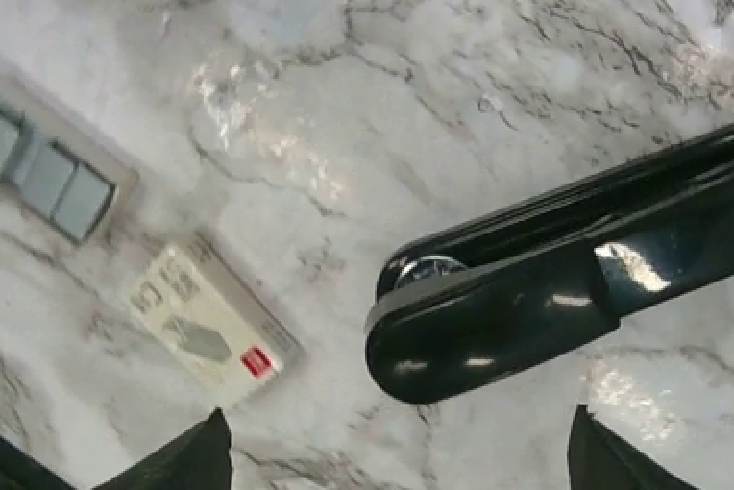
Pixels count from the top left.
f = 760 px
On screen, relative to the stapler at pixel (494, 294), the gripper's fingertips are lower.
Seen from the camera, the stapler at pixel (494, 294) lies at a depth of 0.19 meters.
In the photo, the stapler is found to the right of the gripper.
